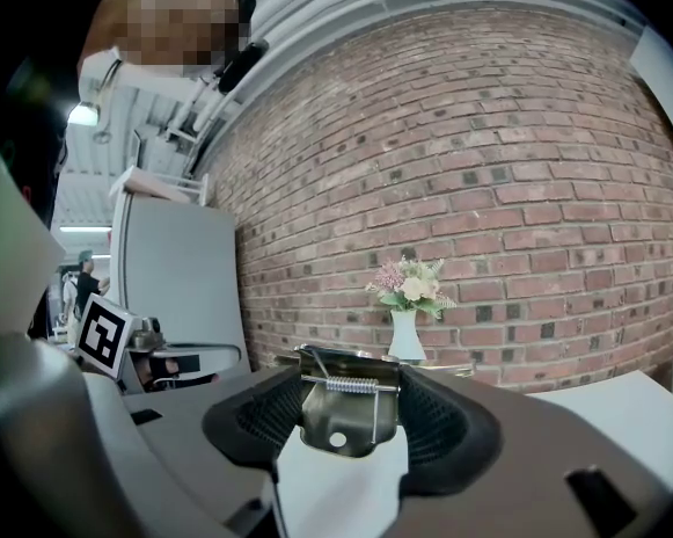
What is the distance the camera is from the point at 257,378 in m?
0.065

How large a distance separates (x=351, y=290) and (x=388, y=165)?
1.388ft

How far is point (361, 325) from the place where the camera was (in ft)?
1.805

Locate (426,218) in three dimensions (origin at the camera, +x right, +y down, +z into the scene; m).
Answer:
(0.250, -0.144, 0.446)

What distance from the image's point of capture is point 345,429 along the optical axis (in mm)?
71

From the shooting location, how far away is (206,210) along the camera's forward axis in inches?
29.62

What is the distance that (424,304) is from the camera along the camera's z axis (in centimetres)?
33.4

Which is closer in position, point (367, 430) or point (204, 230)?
point (367, 430)

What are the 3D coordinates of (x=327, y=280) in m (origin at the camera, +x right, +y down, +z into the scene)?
(-0.033, 0.039, 0.626)

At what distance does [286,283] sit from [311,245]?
0.677ft

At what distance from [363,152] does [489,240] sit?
0.487 metres

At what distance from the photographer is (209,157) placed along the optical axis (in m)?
1.475

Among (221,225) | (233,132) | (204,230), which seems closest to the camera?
(204,230)

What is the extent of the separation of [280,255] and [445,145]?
73.3 centimetres

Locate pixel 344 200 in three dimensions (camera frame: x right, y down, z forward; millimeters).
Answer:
(26, -239, 588)

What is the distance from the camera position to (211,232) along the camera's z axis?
0.773 m

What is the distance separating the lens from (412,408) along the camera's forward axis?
0.064m

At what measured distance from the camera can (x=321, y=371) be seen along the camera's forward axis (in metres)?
0.086

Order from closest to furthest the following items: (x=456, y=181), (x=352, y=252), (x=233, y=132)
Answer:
(x=456, y=181) < (x=352, y=252) < (x=233, y=132)

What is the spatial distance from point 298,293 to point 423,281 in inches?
20.27

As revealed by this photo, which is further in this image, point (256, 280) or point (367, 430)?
point (256, 280)

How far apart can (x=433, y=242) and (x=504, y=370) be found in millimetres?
415

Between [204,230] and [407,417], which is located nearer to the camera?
[407,417]
